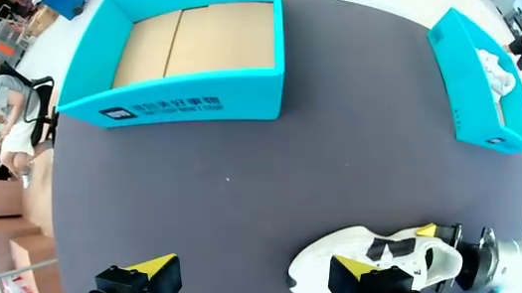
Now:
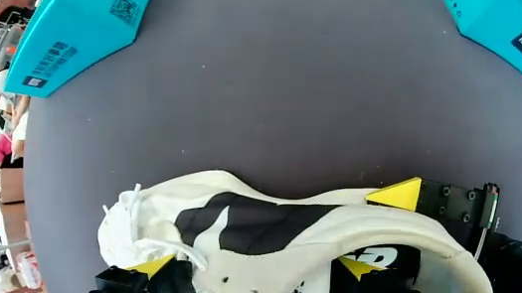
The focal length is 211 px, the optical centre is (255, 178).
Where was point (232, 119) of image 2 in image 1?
[362, 199]
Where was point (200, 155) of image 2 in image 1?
[346, 218]
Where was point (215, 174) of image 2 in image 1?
[360, 228]
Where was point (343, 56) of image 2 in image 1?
[407, 166]
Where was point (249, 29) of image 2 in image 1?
[368, 143]
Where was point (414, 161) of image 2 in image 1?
[427, 214]
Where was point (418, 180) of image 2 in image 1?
[434, 225]
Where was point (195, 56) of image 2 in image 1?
[339, 155]
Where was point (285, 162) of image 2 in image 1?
[384, 220]
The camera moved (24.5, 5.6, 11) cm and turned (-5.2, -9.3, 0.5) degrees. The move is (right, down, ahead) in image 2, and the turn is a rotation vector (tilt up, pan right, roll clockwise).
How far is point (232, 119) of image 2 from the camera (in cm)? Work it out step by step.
Same point in image 1: (362, 199)
Lens distortion: too large to triangulate
Estimated depth ≈ 17.3 cm
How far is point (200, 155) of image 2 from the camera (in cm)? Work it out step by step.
Same point in image 1: (346, 218)
Lens distortion: too large to triangulate
Estimated depth ≈ 18.1 cm
